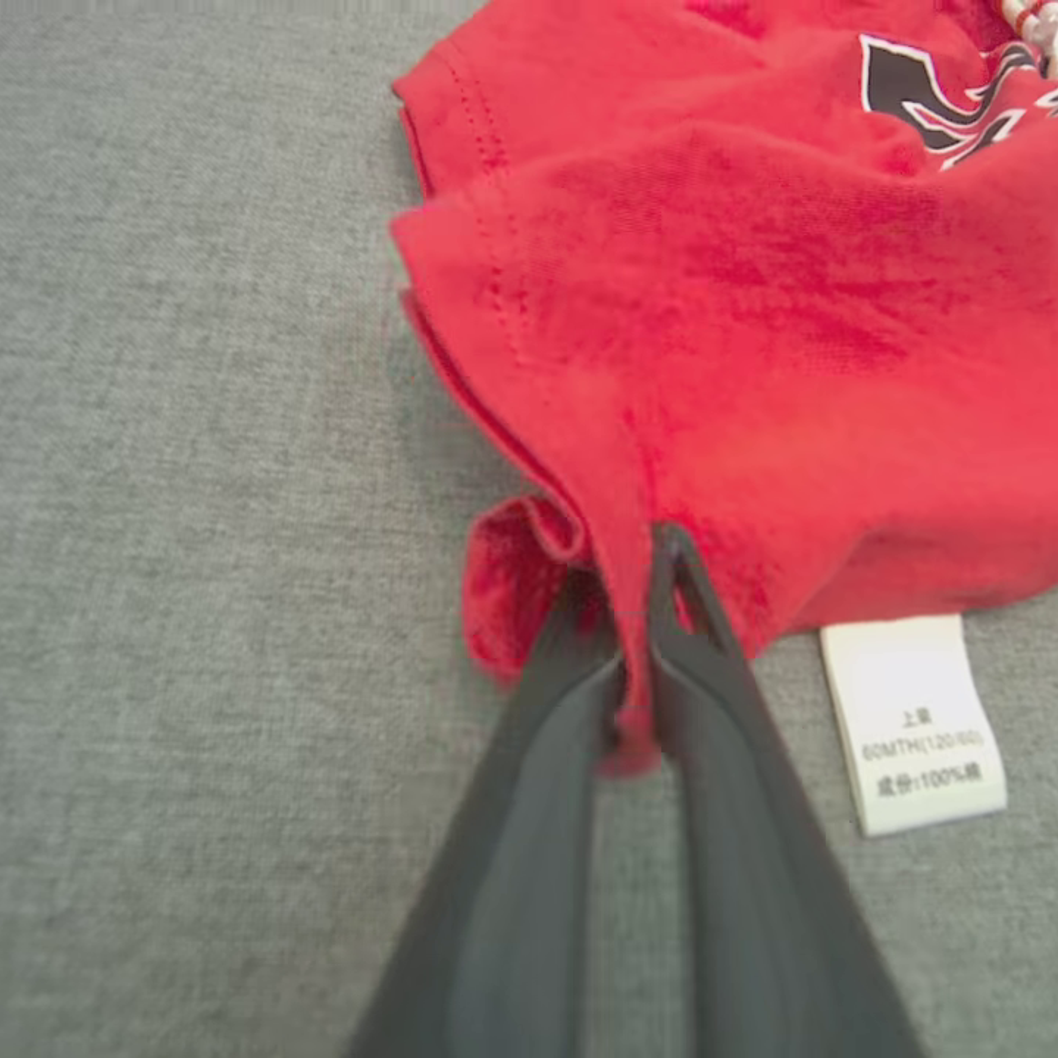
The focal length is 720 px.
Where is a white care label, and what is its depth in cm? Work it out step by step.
Location: (913, 720)
Opposite edges: (892, 620), (937, 823)
Span in the image = √((937 - 892)² + (823 - 620)²) = 208 px
Actual span ≈ 3.1 cm
Depth = focal length × actual span / span in the image = 720 × 3.1 / 208 = 10.7 cm
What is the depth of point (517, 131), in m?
0.149
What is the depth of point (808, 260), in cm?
14.0
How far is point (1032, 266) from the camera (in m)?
0.157
